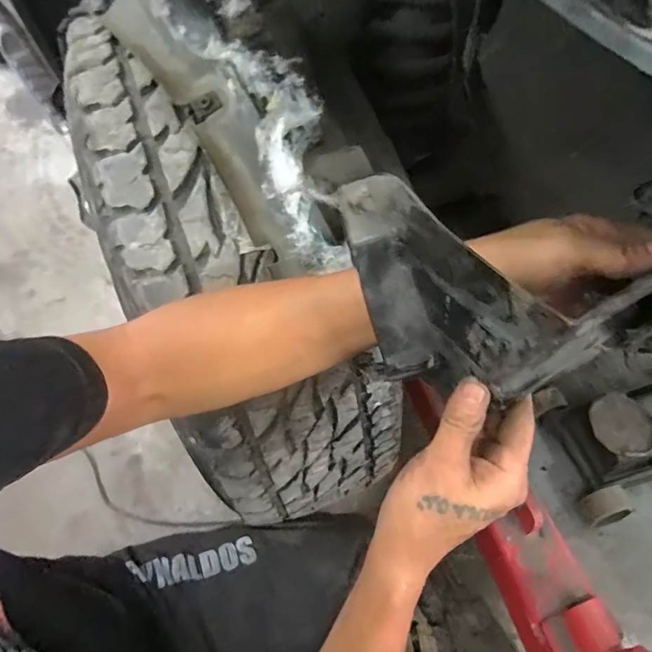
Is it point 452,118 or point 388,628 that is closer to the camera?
point 388,628

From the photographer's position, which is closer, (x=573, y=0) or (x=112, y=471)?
(x=573, y=0)

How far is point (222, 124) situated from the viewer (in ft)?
1.299

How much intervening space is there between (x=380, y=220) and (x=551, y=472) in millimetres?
826

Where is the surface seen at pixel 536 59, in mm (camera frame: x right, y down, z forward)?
(257, -322, 516)

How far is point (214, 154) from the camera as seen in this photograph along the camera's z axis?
0.391m

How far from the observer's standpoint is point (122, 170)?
39.5 cm

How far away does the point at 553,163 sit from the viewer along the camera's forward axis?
58.3 cm

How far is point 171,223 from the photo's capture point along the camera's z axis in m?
0.389

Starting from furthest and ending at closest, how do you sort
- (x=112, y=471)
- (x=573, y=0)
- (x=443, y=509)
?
(x=112, y=471) → (x=443, y=509) → (x=573, y=0)

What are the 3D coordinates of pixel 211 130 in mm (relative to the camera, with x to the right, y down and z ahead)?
(-96, -168, 397)

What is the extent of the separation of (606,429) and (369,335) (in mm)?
692

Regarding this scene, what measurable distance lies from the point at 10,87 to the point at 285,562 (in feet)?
8.343

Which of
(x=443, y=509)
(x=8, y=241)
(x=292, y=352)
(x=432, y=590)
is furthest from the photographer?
(x=8, y=241)

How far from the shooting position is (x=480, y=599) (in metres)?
0.711

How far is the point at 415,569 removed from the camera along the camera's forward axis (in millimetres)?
257

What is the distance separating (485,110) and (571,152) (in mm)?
129

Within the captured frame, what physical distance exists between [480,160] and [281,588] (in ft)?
2.089

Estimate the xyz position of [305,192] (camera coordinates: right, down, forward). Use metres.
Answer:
(-0.016, -0.112, 0.378)

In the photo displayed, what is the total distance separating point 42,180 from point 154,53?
146.0 centimetres

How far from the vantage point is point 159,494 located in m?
0.917

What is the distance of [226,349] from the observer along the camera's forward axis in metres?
0.321

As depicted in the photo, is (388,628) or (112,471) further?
(112,471)
